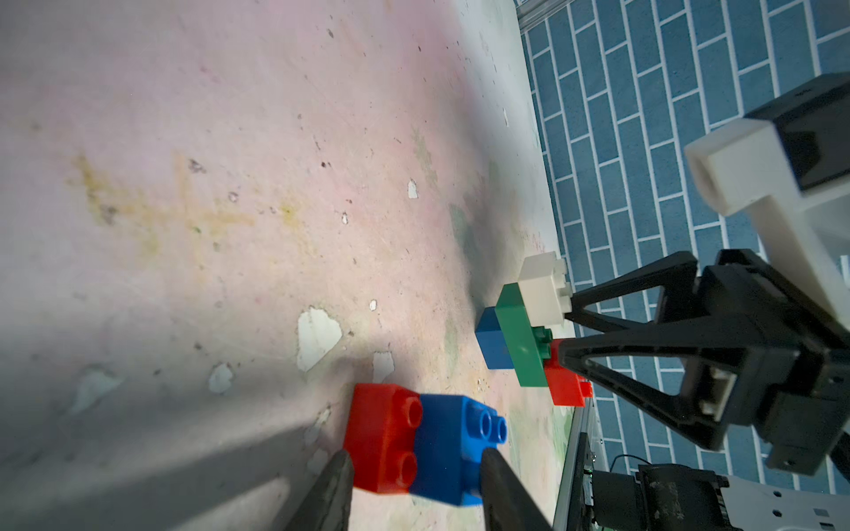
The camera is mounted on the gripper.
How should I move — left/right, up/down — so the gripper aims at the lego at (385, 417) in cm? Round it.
1 cm left; 1 cm up
